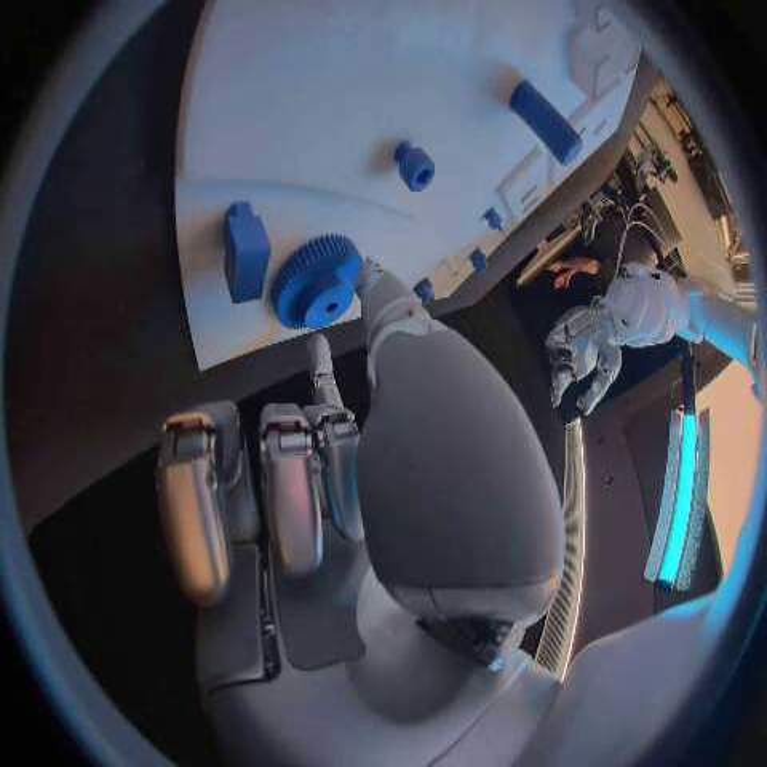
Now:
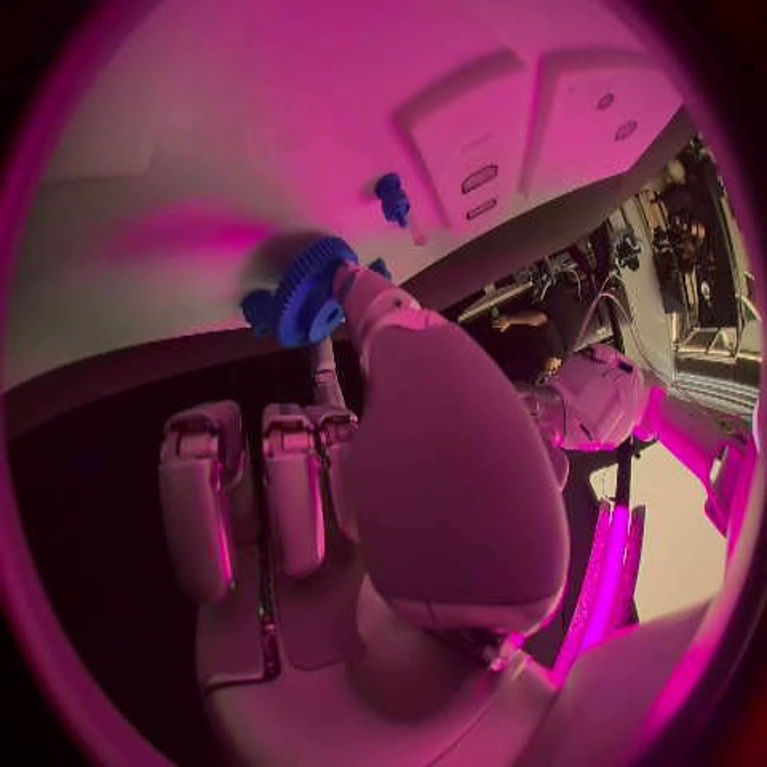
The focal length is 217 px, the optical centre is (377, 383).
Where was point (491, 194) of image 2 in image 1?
[532, 197]
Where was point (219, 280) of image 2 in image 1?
[412, 274]
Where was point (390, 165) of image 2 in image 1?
[490, 207]
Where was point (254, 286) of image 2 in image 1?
[422, 277]
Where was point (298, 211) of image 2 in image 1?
[454, 235]
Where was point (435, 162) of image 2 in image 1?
[508, 200]
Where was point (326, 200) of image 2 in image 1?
[465, 228]
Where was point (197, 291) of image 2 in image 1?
[400, 282]
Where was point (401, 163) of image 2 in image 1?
[494, 204]
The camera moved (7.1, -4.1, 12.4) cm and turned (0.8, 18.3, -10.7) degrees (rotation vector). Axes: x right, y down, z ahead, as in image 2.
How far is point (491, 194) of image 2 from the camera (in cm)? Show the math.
Same point in image 1: (532, 197)
Lens distortion: too large to triangulate
Depth by eye ≈ 11.0 cm
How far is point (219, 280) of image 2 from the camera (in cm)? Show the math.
Same point in image 1: (412, 274)
Lens distortion: too large to triangulate
Depth by eye ≈ 9.6 cm
